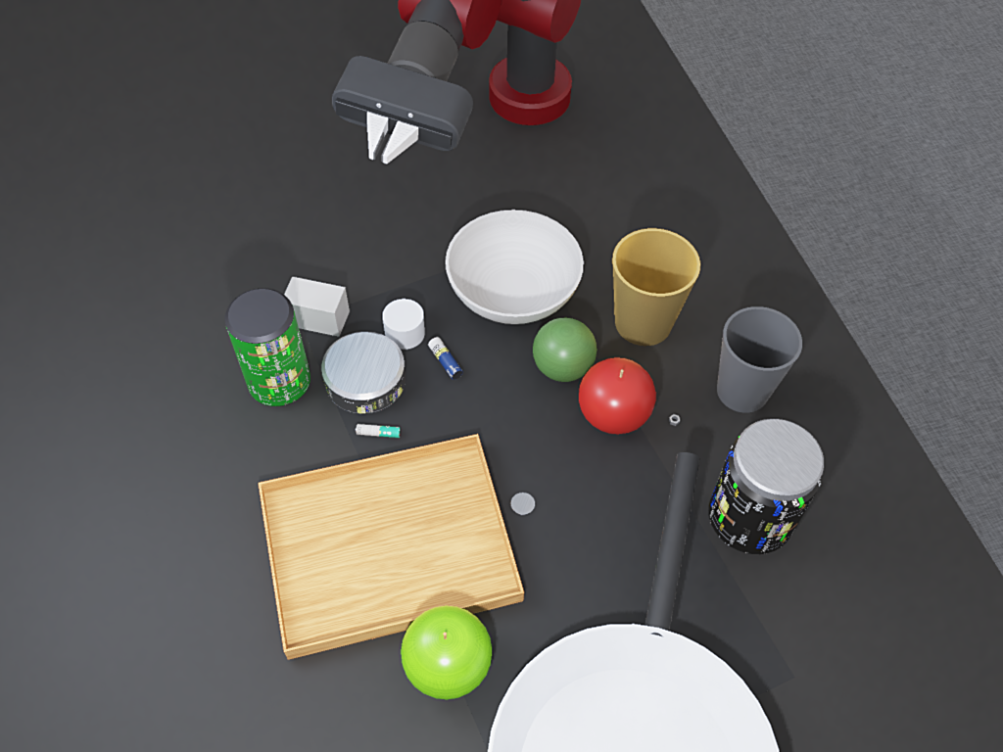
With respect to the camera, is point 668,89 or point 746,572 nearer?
point 746,572

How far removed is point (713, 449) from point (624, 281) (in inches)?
7.67

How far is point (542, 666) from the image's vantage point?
2.937ft

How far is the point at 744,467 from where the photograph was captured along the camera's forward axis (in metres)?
0.905

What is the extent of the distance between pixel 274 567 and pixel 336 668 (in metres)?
0.113

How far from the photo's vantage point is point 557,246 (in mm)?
1167

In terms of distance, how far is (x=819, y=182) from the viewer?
2.418 m

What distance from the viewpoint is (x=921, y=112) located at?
100.56 inches

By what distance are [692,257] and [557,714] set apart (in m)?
0.473

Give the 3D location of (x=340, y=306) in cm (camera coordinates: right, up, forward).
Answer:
(-17.3, 7.4, 111.1)

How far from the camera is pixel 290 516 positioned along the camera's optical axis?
39.68 inches

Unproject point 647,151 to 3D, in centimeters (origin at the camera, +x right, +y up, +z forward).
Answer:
(18.3, 28.0, 129.3)

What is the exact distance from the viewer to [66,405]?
107.8 cm

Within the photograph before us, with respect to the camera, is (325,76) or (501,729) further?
(325,76)

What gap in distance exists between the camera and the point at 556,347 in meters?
1.052

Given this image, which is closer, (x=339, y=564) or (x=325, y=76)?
(x=339, y=564)

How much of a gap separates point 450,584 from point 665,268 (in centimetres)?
40.9
